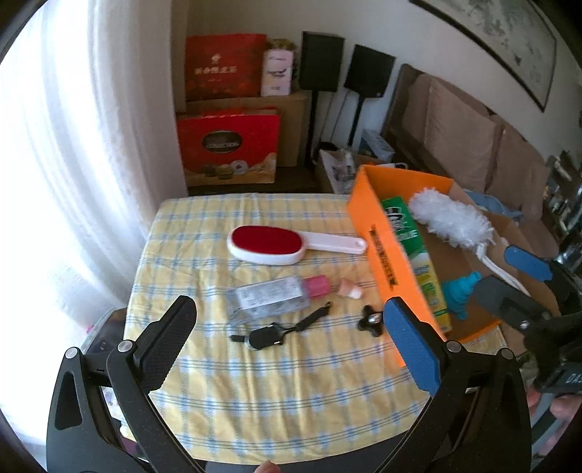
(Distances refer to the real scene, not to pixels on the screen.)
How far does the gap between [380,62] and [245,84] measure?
563 mm

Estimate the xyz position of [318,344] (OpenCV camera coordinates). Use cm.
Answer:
(3.4, 12.8, 24.1)

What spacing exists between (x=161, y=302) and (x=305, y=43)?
0.80 meters

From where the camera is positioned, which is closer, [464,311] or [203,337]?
[203,337]

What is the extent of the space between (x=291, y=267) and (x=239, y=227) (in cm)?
9.2

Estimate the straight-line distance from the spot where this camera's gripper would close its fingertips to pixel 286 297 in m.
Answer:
0.12

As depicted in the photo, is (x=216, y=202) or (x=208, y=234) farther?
(x=216, y=202)

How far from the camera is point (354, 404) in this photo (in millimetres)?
191

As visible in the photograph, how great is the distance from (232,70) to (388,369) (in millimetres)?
735

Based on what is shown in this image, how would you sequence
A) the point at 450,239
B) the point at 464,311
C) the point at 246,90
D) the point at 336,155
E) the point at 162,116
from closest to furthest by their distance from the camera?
the point at 464,311 → the point at 450,239 → the point at 162,116 → the point at 246,90 → the point at 336,155

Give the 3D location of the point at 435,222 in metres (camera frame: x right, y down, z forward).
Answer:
(0.259, -0.023, 0.339)

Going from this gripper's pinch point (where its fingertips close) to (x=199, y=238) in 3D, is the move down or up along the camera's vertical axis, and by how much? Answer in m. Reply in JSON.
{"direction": "up", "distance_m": 0.030}

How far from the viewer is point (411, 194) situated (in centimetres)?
38.9

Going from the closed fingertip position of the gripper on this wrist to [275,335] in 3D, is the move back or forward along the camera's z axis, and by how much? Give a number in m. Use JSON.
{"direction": "forward", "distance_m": 0.105}

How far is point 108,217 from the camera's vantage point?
0.32m

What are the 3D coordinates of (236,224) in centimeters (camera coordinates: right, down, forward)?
(-8.3, -1.6, 34.9)

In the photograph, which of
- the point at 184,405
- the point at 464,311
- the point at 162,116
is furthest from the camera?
the point at 162,116

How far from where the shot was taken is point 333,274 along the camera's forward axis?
30.8 centimetres

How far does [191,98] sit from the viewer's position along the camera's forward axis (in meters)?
0.52

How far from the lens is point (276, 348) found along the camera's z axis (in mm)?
233

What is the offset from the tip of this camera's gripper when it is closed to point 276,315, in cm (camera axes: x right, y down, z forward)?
(-1.5, 6.3, 13.0)

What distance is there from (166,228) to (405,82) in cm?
118.4

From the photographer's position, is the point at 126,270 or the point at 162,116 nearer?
the point at 162,116

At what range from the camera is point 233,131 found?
1.838 feet

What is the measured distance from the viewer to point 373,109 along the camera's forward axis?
0.98m

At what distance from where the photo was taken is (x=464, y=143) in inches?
30.28

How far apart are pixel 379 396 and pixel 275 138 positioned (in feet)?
2.07
